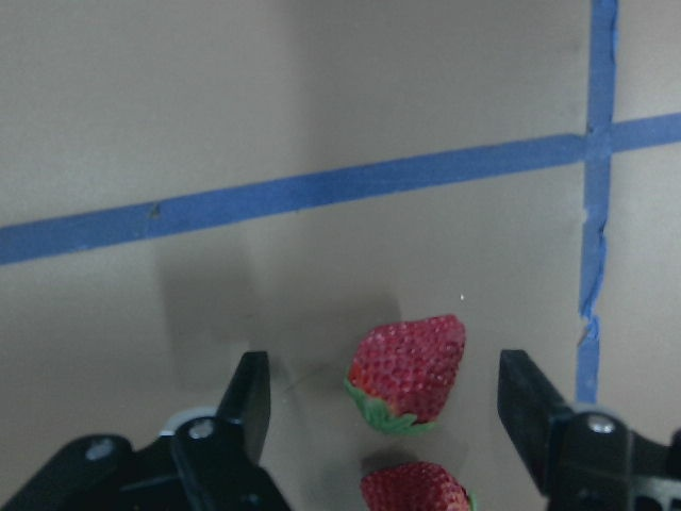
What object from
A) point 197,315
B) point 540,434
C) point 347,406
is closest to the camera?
point 540,434

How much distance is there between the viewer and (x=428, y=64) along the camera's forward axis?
14.1 centimetres

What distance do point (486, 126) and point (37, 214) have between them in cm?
12.7

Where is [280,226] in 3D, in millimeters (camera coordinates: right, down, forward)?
(-20, -8, 144)

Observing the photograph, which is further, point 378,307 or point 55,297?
point 378,307

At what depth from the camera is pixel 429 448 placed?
0.182m

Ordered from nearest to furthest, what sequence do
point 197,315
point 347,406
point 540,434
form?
1. point 540,434
2. point 197,315
3. point 347,406

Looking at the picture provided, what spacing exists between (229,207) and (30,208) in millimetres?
49

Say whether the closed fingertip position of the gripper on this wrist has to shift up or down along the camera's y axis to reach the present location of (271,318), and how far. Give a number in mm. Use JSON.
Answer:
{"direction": "up", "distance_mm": 19}

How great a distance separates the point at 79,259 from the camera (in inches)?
5.24

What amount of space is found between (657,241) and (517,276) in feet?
0.187

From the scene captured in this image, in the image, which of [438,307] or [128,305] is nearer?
[128,305]

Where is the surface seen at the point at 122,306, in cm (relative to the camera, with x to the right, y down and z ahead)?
(-6.3, 1.5, 14.0)

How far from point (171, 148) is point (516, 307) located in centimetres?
12.2

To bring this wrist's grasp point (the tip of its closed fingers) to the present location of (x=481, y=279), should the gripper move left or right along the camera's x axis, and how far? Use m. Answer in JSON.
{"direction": "right", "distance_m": 0.033}

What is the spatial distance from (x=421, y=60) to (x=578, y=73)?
52 mm

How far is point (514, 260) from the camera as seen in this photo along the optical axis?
167mm

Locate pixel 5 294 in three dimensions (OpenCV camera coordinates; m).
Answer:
(-0.091, 0.011, 0.131)

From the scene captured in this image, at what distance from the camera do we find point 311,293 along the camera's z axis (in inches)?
6.00

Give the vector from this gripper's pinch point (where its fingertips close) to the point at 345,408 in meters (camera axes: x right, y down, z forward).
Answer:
(-0.013, 0.013, 0.009)

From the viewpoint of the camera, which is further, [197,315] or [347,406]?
[347,406]

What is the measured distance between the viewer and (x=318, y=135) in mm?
139

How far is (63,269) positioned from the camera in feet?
0.435

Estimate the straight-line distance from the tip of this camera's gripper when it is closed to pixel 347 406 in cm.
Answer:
1.9

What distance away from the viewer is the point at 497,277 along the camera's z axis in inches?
6.59

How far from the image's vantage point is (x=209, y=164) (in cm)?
13.4

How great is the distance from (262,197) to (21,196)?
0.197ft
